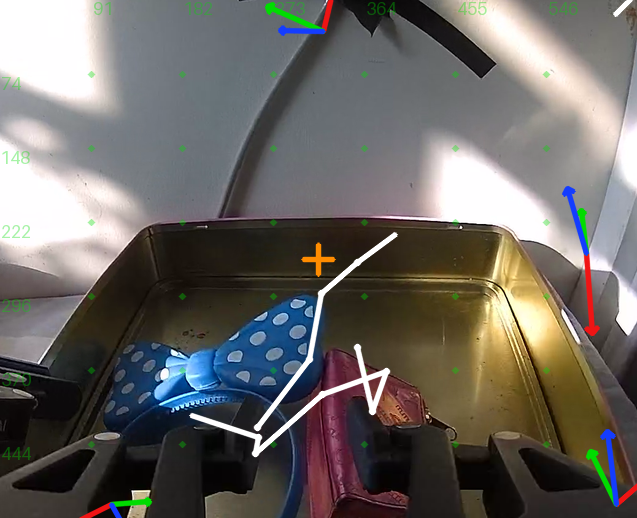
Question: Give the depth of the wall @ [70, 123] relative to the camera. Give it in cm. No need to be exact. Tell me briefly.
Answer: That's 32 cm.

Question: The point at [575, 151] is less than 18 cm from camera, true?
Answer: no

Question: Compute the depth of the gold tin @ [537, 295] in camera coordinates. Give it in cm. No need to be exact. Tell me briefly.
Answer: About 29 cm.

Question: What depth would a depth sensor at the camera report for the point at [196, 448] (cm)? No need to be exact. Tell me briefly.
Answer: 8 cm or so.

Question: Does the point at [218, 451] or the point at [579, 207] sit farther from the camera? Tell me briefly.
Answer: The point at [579, 207].

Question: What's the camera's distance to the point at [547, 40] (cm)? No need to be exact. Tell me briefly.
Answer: 31 cm.

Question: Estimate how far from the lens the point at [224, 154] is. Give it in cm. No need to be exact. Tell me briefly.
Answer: Looks like 35 cm.

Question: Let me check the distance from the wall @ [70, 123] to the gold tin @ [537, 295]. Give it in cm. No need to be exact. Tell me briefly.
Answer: Roughly 38 cm.

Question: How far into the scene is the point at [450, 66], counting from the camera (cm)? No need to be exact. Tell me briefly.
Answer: About 32 cm.

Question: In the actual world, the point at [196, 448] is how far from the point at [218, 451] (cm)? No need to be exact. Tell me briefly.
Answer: Straight line: 1 cm.

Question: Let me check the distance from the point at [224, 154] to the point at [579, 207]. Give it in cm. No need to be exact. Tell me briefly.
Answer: About 33 cm.

